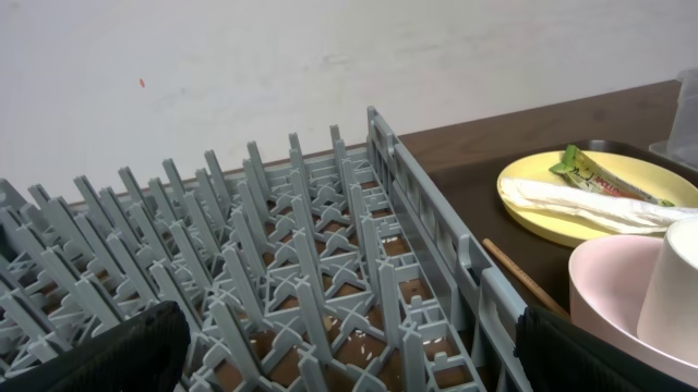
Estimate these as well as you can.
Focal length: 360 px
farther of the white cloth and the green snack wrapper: green snack wrapper
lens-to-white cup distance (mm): 206
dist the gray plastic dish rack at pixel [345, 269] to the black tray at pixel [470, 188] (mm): 206
